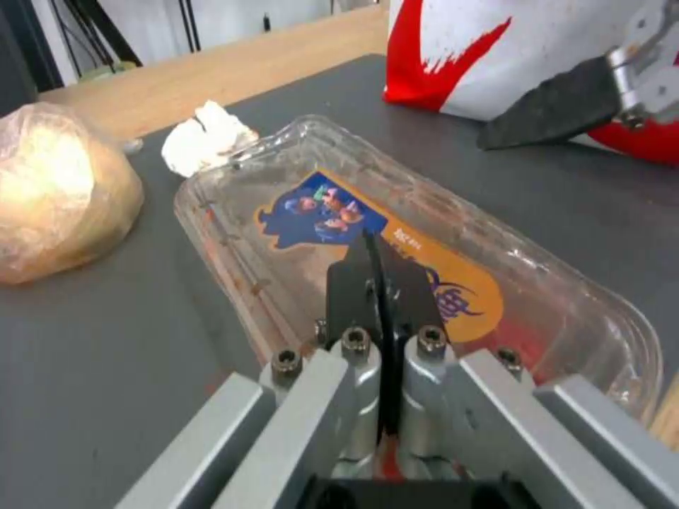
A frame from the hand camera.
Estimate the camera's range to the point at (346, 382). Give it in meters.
0.082 meters
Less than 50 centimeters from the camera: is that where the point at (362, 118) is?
yes
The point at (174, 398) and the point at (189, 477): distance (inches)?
3.9 inches
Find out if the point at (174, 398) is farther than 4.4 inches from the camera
yes
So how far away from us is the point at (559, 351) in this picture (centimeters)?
15.8 centimeters
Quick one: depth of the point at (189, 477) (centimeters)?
6.2 centimeters
